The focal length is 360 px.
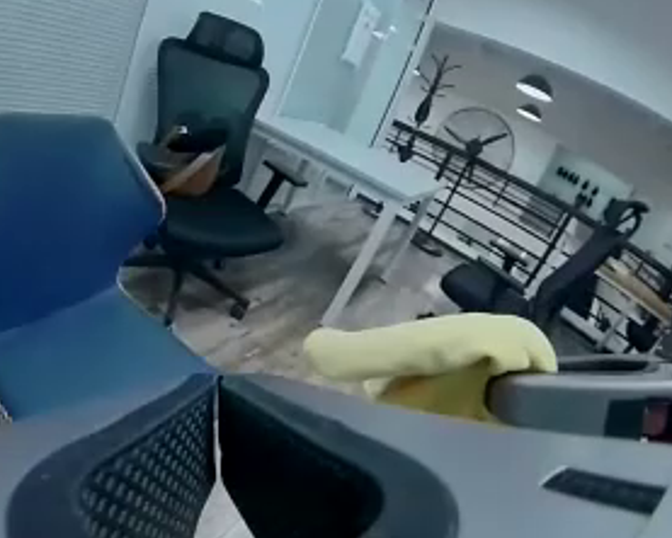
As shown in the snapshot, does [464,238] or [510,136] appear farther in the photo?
[464,238]

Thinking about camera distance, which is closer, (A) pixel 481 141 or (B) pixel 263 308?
(B) pixel 263 308

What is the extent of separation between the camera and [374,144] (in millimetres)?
3811

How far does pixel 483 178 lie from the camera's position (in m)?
3.697

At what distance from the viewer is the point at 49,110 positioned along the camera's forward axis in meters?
0.894

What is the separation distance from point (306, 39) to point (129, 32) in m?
1.174

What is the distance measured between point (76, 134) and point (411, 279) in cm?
258.0

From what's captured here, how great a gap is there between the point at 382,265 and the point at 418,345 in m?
2.604

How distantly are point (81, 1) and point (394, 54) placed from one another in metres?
2.893

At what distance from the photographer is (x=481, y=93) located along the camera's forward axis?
3.671 meters

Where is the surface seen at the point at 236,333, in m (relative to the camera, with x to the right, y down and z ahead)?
(-0.393, 0.272, 1.474)

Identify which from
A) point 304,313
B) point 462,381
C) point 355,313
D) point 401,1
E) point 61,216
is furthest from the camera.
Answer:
point 401,1

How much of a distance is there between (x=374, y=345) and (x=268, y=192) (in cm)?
136.2

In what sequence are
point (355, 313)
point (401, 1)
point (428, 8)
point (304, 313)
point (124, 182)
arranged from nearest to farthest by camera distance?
point (124, 182) → point (304, 313) → point (355, 313) → point (401, 1) → point (428, 8)

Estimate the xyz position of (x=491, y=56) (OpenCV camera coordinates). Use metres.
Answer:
(1.710, -2.048, 3.462)

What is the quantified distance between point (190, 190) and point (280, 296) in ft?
2.515

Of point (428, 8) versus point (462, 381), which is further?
point (428, 8)

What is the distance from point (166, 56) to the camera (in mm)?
1109

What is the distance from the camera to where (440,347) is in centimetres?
19.8

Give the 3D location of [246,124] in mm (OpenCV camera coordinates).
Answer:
(-361, -617, 1456)

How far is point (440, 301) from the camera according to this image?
2744 mm

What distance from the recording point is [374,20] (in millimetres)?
2434

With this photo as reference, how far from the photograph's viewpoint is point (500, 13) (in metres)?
3.174
